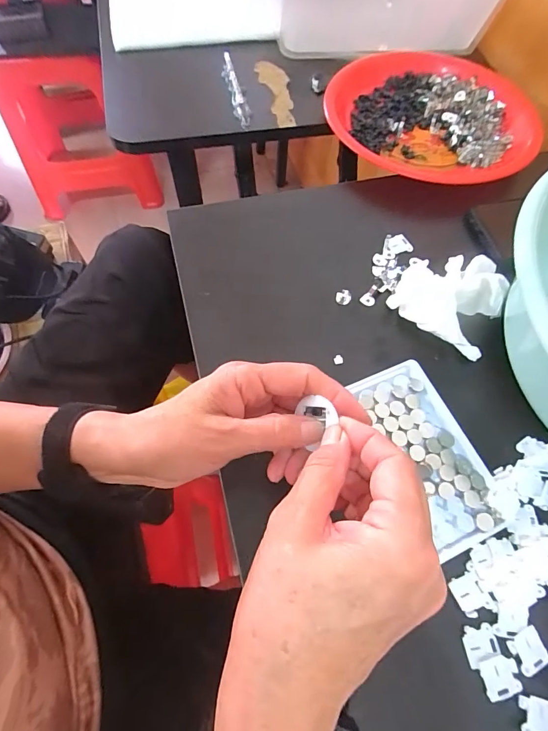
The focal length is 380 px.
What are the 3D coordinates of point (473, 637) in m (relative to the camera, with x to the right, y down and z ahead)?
(0.122, 0.166, 0.232)

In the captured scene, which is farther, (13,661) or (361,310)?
(361,310)

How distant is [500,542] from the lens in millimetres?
250

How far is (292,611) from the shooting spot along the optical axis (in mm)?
139

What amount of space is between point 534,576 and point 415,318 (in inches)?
7.64

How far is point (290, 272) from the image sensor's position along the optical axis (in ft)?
1.084

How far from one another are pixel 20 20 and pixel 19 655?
1212mm

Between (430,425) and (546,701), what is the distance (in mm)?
167

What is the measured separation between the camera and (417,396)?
29.0cm

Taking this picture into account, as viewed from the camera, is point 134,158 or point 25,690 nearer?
point 25,690

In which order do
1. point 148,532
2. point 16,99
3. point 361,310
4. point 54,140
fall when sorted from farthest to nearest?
point 54,140, point 16,99, point 148,532, point 361,310

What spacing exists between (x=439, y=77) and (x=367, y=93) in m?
0.088

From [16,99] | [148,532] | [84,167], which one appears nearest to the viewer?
[148,532]

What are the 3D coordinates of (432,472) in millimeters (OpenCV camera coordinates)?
(110, 74, 265)

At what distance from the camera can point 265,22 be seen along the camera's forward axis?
2.282ft

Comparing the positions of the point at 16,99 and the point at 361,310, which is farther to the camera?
the point at 16,99

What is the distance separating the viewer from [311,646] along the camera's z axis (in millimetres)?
134

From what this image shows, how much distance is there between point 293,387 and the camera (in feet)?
0.727

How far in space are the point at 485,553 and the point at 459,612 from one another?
40 mm

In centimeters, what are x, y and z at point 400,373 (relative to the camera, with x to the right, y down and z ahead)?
(10.0, 0.6, 30.0)

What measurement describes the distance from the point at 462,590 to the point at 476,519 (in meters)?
0.045

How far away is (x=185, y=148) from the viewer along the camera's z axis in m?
0.429

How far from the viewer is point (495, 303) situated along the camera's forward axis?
0.316m
